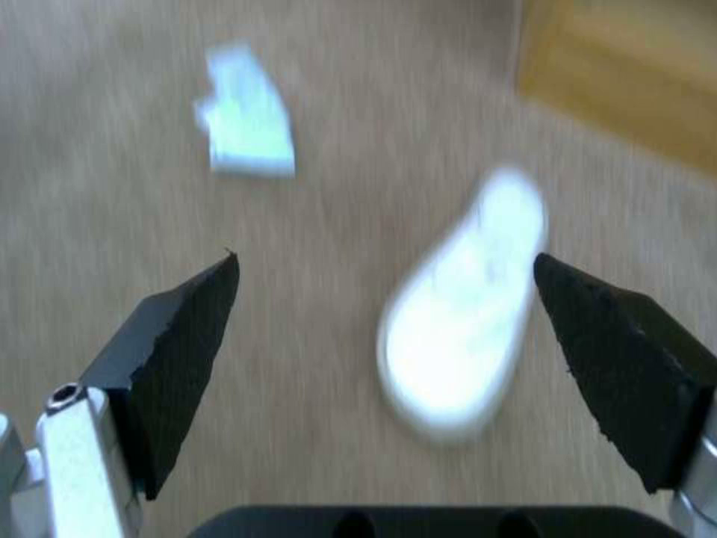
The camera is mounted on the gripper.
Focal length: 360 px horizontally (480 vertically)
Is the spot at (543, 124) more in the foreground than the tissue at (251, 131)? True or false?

False

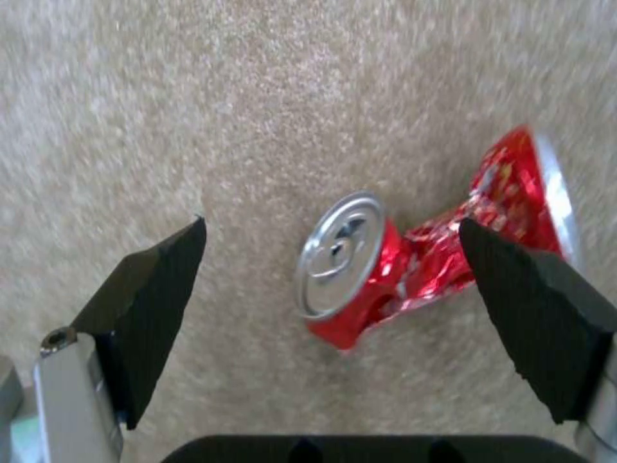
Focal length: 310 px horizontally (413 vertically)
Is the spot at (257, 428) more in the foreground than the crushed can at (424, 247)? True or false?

False

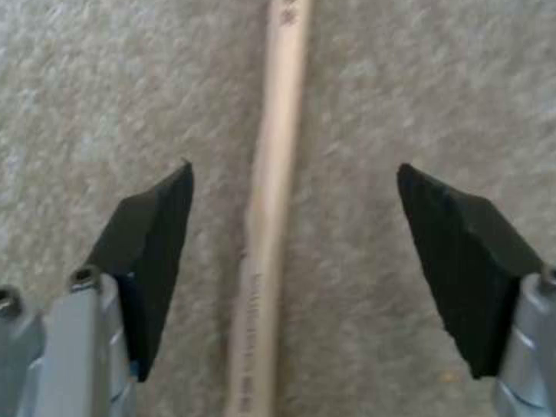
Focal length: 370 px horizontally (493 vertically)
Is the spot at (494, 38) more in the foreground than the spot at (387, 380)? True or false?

False

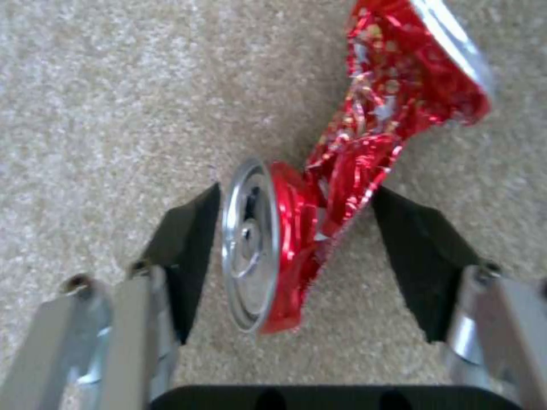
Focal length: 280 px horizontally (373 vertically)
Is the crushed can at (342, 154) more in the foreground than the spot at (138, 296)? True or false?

False

